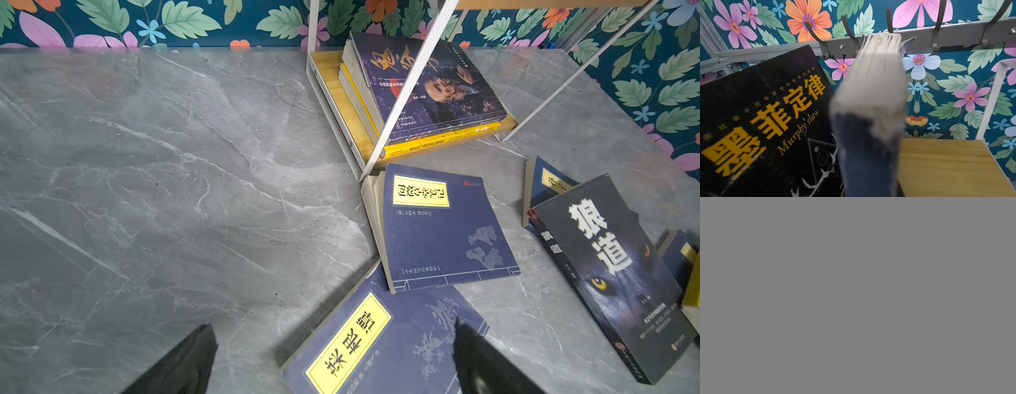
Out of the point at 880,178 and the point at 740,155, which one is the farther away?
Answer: Probably the point at 740,155.
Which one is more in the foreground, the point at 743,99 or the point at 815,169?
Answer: Looks like the point at 743,99.
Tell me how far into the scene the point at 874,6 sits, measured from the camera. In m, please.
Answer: Roughly 0.249 m.
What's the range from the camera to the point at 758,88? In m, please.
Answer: Estimated at 0.123 m.
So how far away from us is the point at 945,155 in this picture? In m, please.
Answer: Close to 0.224 m.
